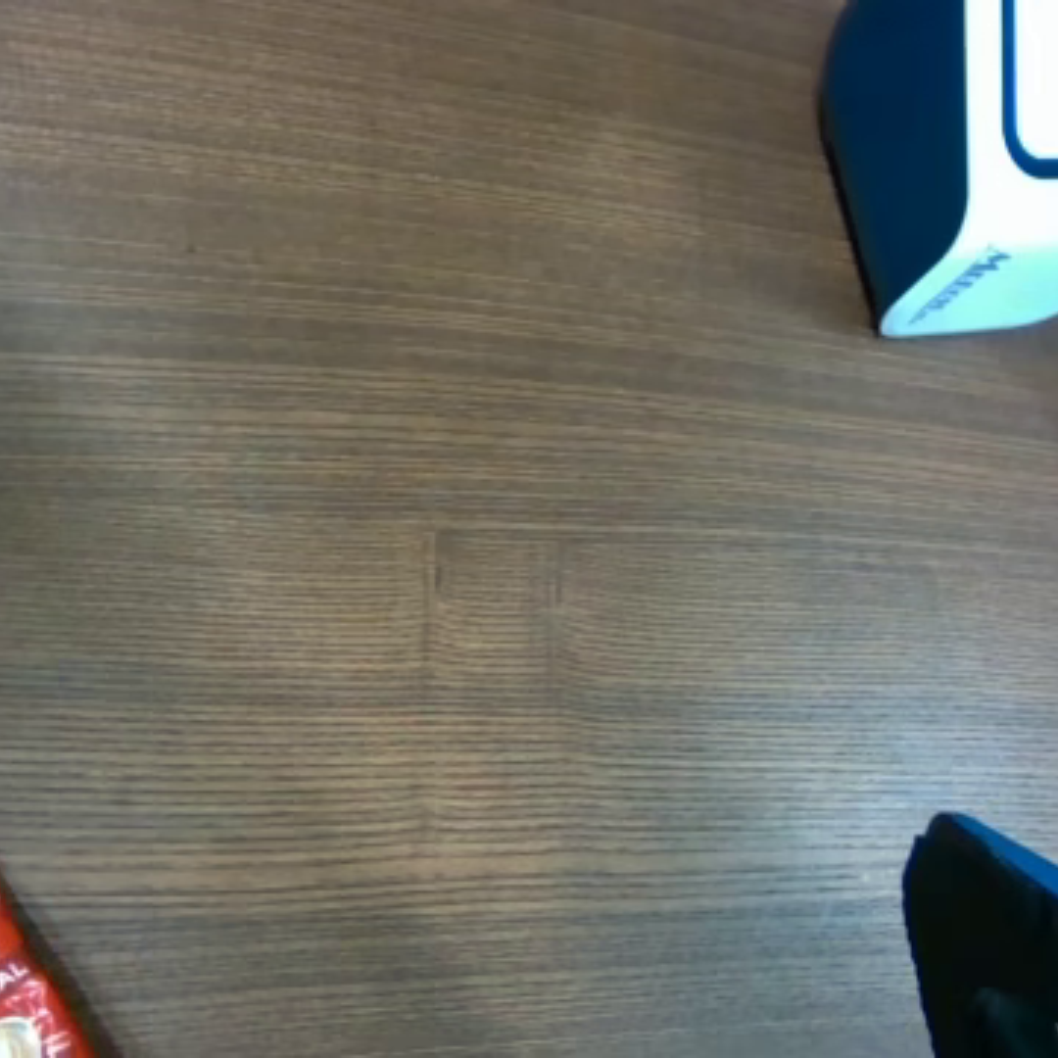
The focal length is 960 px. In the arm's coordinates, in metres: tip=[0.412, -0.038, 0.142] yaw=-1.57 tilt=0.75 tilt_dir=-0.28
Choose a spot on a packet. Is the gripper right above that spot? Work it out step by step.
Packet: pixel (1, 1012)
Going straight down, the gripper lands at: (276, 816)
Error right in the picture ≈ -0.058 m
Error up in the picture ≈ -0.041 m
Picture right, in the arm's axes = (cos(yaw), sin(yaw)) = (cos(-1.57), sin(-1.57)) = (0.001, -1.000)
Picture up, in the arm's axes = (-sin(yaw), cos(yaw)) = (1.000, 0.001)
Move = error right * picture right + error up * picture up = -0.058 * (0.001, -1.000) + (-0.041) * (1.000, 0.001) = (-0.041, 0.058) m
Goal = tip + move = (0.412, -0.038) + (-0.041, 0.058) = (0.371, 0.020) m
Length of the move = sqrt((-0.041)^2 + 0.058^2) = 0.071 m
Lined up (within 0.02 m)? 0.071 >= 0.02, so no
